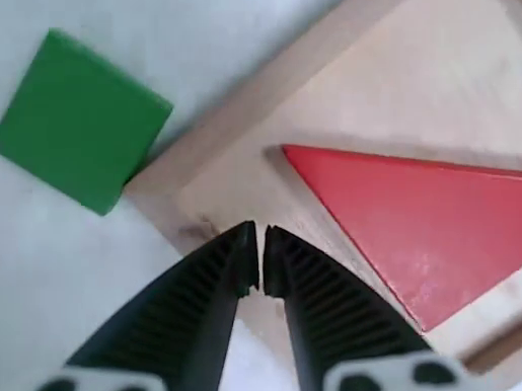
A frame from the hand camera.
Input: Is the green square thinner than 8.8 cm across? (yes/no)
Output: yes
Input: From the red triangle, which vertical direction in the image leads to the square wooden tray at pixel (297,72)? Say up or down.
Output: up
Input: Moving the green square toward the red triangle: is that a move to the left or to the right in this view?
Output: right
Input: Taking the red triangle as the fixed target, in which direction, right or left, must the square wooden tray at pixel (297,72) travel within the frame?
Output: right
Input: Say whether the red triangle appears up or down from the green square in the image.
Output: down
